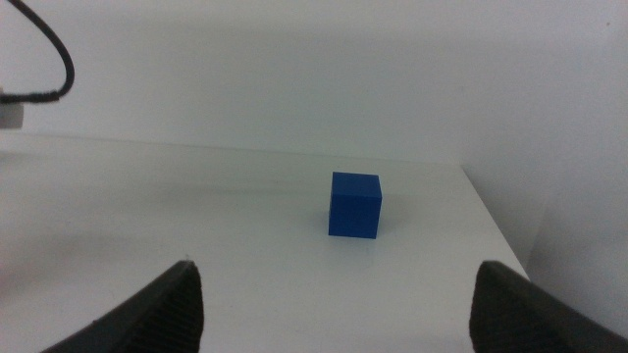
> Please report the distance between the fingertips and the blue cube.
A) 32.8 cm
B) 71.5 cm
A) 32.8 cm
